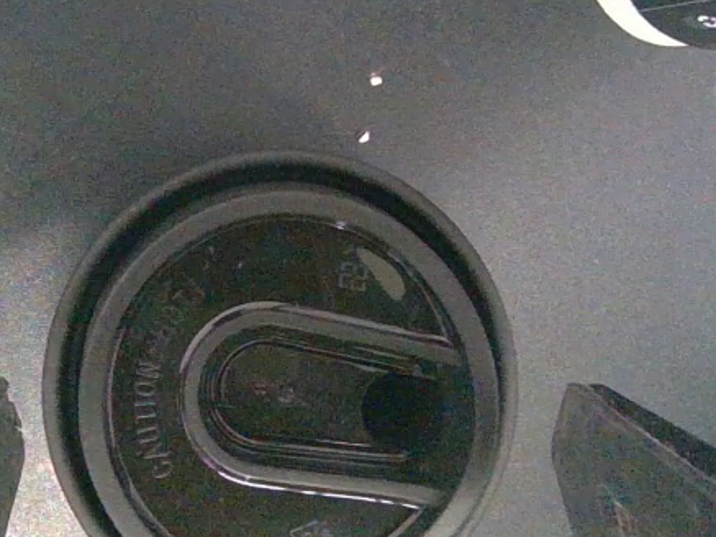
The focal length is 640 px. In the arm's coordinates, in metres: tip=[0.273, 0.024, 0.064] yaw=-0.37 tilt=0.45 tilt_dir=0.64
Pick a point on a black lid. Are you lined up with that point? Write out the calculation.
Black lid: at (279, 369)
Spot straight below the gripper: (268, 389)
Error right in the image ≈ 0.002 m
Error up in the image ≈ 0.003 m
Image right, in the arm's axes = (cos(yaw), sin(yaw)) = (cos(-0.37), sin(-0.37)) = (0.932, -0.362)
Image up, in the arm's axes = (-sin(yaw), cos(yaw)) = (0.362, 0.932)
Move = error right * image right + error up * image up = 0.002 * (0.932, -0.362) + 0.003 * (0.362, 0.932) = (0.003, 0.002) m
New position = tip + move = (0.273, 0.024) + (0.003, 0.002) = (0.276, 0.026) m
Length of the move = sqrt(0.003^2 + 0.002^2) = 0.004 m
Lined up (within 0.02 m)? 0.004 < 0.02, so yes
